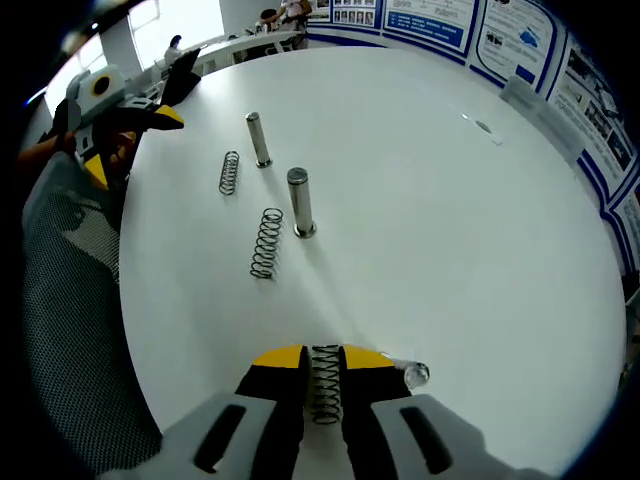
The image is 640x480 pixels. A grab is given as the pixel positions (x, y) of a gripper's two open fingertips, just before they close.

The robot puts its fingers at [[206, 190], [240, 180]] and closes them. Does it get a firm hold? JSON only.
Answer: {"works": true}

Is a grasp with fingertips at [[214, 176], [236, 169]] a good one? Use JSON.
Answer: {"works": true}

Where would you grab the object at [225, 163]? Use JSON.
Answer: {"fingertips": [[214, 173], [236, 167]]}

